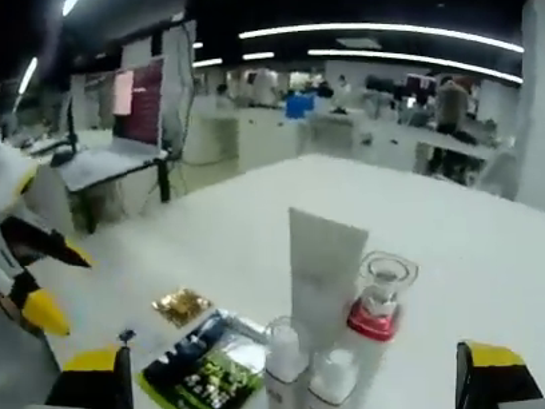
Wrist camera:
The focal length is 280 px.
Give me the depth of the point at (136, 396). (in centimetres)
22.7
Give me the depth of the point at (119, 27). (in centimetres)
56.1
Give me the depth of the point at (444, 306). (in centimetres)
34.7
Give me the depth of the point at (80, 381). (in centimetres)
6.3
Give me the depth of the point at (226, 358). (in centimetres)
28.1
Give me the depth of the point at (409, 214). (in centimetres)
66.1
